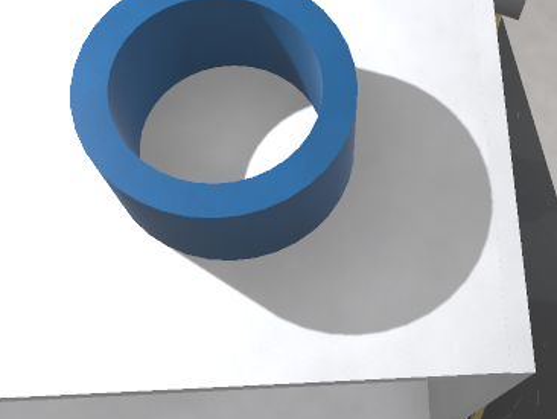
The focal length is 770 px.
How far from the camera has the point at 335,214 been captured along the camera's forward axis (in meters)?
0.32

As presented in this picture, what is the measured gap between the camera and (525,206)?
0.88 metres

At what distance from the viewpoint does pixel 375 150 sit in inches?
12.86

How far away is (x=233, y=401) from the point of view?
554mm

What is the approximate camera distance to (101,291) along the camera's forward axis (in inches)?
12.29

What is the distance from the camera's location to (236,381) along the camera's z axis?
295mm
